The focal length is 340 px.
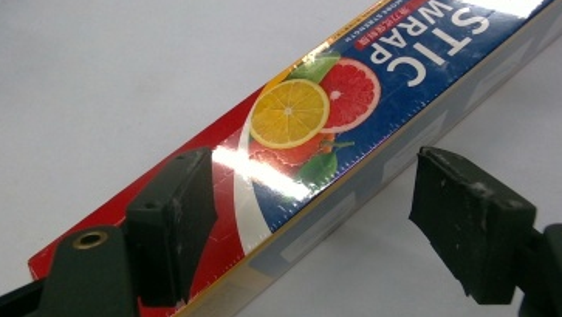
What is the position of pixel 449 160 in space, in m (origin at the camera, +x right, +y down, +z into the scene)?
(0.044, 0.000, 0.085)

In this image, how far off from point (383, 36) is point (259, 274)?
0.344ft

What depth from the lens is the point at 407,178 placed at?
15.9 cm

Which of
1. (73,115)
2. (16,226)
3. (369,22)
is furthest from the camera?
(73,115)

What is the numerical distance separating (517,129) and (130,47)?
0.250 meters

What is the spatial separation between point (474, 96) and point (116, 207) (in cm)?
15.3

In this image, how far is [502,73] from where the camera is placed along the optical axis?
0.498 ft

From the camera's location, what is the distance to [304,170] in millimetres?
116

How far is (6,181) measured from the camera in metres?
0.215

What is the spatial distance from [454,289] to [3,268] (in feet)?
0.746

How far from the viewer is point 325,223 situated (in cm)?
13.7

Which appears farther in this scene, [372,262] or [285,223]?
[372,262]

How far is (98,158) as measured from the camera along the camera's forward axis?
207 mm

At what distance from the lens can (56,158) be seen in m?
0.215

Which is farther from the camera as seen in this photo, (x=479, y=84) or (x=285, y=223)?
(x=479, y=84)

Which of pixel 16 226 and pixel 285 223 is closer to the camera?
pixel 285 223

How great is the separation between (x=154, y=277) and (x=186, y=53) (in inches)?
7.58

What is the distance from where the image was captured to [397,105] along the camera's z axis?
0.119 metres

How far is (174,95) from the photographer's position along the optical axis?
0.217 metres

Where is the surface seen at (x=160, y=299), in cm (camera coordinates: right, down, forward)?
(-2.5, 2.9, 7.1)

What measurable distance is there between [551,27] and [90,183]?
9.99 inches

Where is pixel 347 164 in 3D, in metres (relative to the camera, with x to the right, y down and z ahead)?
(0.023, 0.002, 0.114)

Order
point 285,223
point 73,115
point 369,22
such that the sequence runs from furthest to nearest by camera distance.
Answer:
1. point 73,115
2. point 369,22
3. point 285,223
